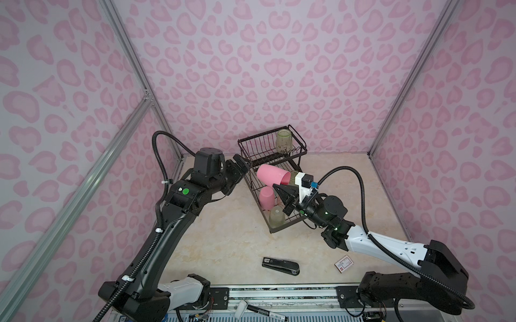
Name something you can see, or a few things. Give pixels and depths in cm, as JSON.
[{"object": "yellow-green cup", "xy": [284, 136], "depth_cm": 91.2}, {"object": "small red white card", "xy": [345, 262], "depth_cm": 82.2}]
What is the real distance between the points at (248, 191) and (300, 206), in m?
0.461
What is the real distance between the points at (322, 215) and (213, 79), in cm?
76.1
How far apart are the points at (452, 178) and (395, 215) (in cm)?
33.5
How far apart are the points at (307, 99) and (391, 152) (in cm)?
54.9
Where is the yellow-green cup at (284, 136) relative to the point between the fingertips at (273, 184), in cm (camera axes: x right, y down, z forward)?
5.7, -20.0, 23.9
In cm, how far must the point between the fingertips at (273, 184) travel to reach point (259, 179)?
7.5
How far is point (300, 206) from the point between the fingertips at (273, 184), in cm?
11.5
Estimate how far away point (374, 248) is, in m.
0.509
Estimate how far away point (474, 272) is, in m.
0.673
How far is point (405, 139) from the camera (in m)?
0.986
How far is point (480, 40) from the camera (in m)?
0.639
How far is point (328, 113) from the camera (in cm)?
106.2
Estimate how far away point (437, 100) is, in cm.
80.2
